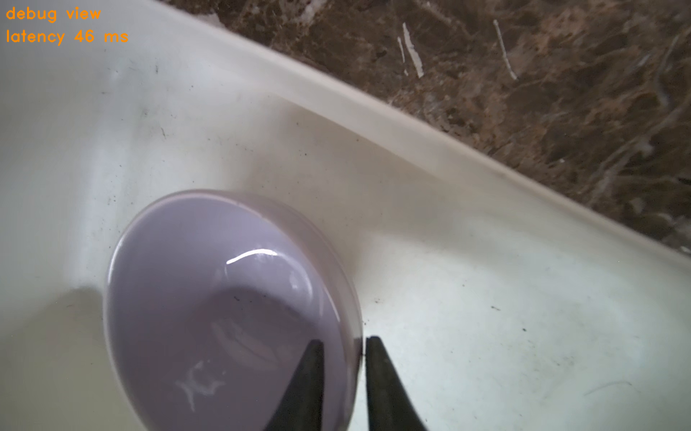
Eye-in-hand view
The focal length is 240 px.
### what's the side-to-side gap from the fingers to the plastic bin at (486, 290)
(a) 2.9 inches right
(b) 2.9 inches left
(a)

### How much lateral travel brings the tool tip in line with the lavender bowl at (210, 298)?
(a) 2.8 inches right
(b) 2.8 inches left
(b)

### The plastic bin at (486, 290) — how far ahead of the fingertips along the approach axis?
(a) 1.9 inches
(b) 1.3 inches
(b)

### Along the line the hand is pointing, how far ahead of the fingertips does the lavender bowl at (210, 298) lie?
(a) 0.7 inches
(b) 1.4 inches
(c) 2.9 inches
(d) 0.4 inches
(b)

